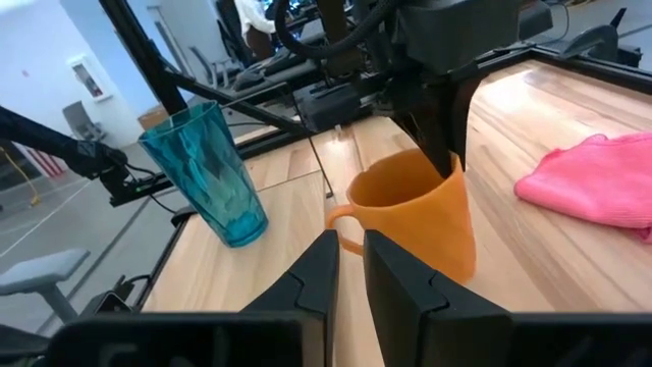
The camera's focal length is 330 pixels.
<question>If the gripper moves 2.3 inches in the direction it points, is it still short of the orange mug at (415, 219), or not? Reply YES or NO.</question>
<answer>YES.</answer>
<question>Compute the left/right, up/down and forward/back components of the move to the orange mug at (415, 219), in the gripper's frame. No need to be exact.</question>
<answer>Right: 0.05 metres, down: 0.05 metres, forward: 0.11 metres.</answer>
